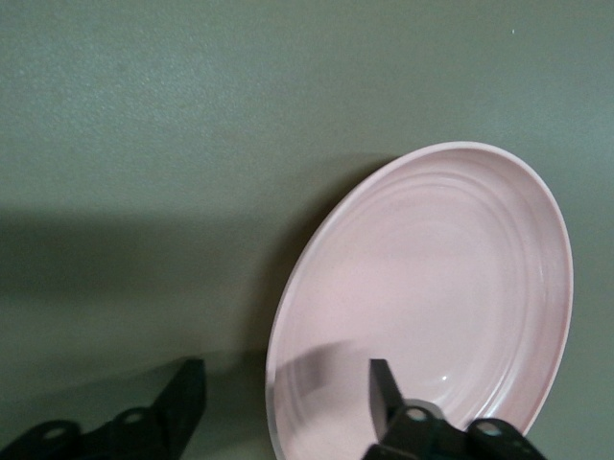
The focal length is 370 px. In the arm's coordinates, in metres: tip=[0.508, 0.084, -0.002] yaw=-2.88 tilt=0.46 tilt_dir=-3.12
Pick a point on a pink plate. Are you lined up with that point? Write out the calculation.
Pink plate: at (436, 272)
Going straight down, the gripper lands at: (286, 374)
Error right in the image ~ 0.092 m
Error up in the image ~ 0.030 m
Image right, in the arm's axes = (cos(yaw), sin(yaw)) = (cos(-2.88), sin(-2.88)) = (-0.966, -0.259)
Image up, in the arm's axes = (-sin(yaw), cos(yaw)) = (0.259, -0.966)
Move = error right * image right + error up * image up = 0.092 * (-0.966, -0.259) + 0.030 * (0.259, -0.966) = (-0.081, -0.053) m
Target = tip + move = (0.508, 0.084) + (-0.081, -0.053) = (0.427, 0.031) m
Distance to move = sqrt((-0.081)**2 + (-0.053)**2) = 0.097 m
Lined up (within 0.02 m)? 0.097 >= 0.02, so no
